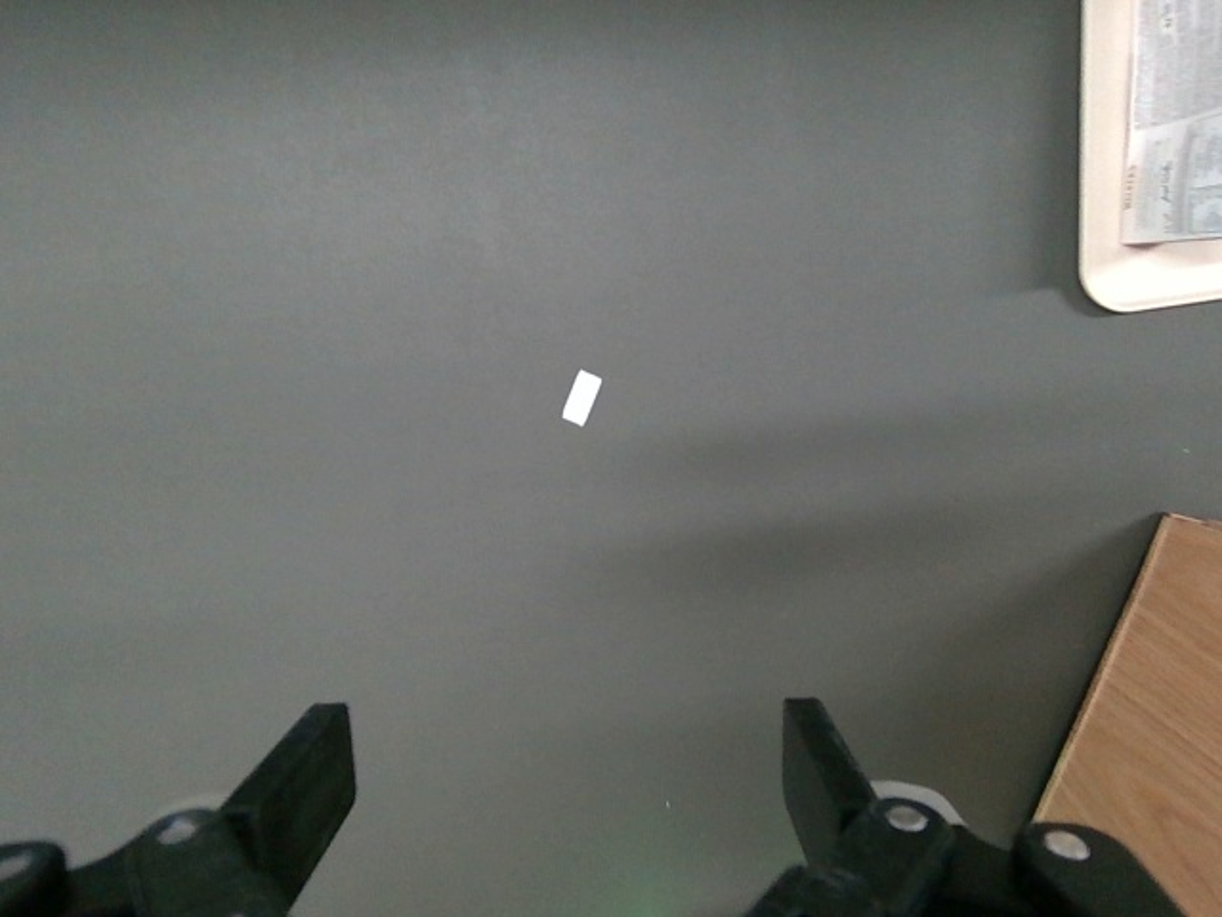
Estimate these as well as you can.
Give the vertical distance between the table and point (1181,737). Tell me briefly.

Measured up from the table, point (1181,737) is at 0.095 meters.

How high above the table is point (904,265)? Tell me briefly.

Relative to the table, the height of point (904,265) is 0.000 meters.

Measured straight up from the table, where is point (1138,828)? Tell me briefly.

Point (1138,828) is 0.095 meters above the table.

